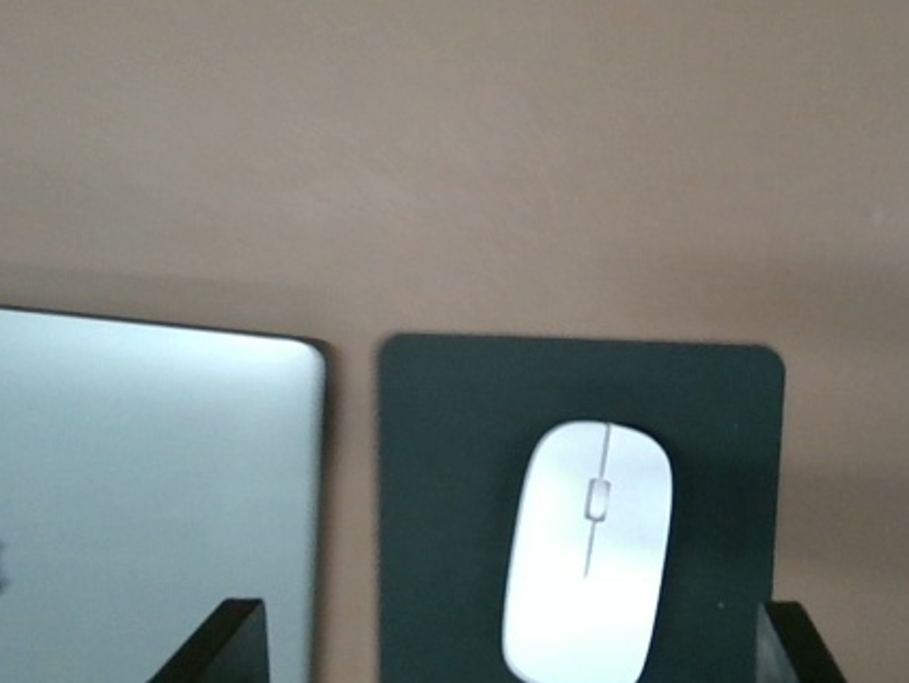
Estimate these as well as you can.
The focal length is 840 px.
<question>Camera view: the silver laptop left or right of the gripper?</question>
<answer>left</answer>
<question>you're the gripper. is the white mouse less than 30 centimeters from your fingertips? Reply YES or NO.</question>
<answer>YES</answer>
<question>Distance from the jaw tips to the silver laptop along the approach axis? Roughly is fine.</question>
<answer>18 centimeters</answer>
